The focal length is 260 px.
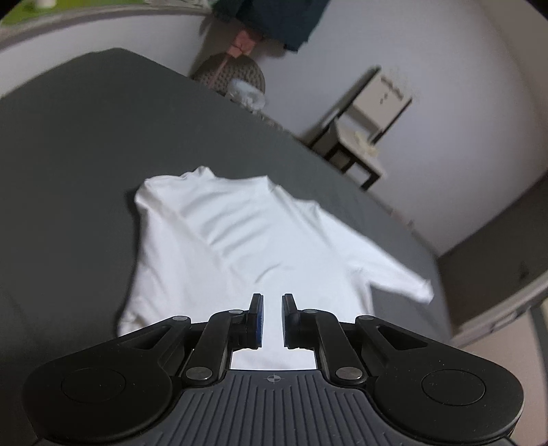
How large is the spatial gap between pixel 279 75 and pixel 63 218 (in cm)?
166.7

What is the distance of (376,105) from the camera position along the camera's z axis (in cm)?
149.7

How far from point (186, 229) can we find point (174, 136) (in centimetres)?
20.8

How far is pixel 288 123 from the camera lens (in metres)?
1.732

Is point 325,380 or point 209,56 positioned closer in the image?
point 325,380

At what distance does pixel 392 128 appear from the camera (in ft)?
5.385

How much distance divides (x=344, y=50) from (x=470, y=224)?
2.102 meters

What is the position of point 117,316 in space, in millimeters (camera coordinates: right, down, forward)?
(-166, 84, 226)

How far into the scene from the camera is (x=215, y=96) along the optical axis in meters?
0.610

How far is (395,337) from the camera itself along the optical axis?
7.9 centimetres

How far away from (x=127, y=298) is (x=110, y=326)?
39mm

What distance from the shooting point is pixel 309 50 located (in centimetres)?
133.6

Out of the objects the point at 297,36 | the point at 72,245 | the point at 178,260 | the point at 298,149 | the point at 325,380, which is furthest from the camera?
the point at 297,36

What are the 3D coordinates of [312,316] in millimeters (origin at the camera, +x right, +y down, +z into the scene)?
(15, 31, 98)

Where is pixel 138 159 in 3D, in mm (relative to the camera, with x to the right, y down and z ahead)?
(-213, -122, 348)

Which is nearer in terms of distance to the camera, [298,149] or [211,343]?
[211,343]

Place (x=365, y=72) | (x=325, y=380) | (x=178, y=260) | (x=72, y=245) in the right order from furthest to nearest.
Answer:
(x=365, y=72) > (x=178, y=260) > (x=72, y=245) > (x=325, y=380)

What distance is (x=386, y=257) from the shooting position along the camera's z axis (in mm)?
672

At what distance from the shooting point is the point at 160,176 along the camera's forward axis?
35.2 cm

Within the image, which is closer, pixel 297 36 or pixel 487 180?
pixel 297 36

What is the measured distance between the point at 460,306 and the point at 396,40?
2477 mm

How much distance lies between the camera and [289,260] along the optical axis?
1.422 feet

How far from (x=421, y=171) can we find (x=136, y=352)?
88.90 inches
